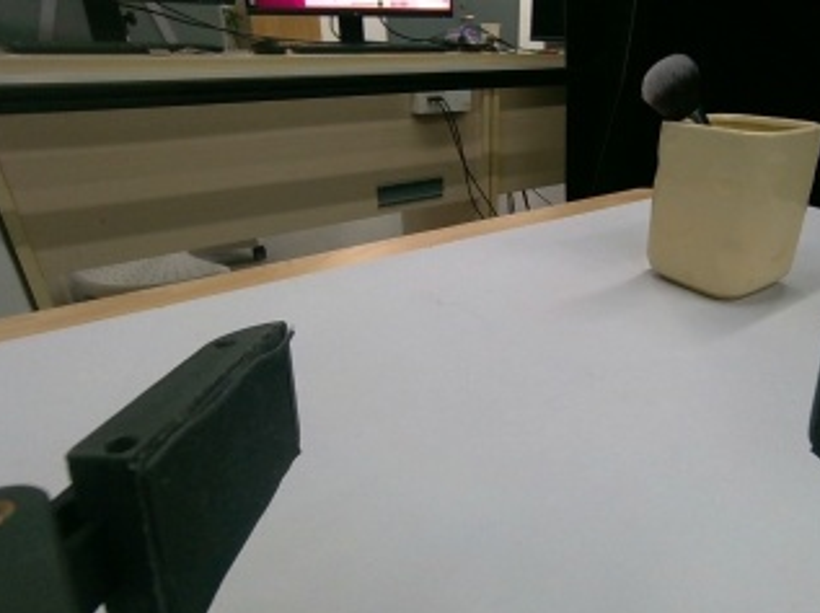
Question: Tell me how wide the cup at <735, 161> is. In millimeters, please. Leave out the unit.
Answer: 95

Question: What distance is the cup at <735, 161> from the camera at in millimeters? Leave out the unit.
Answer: 334

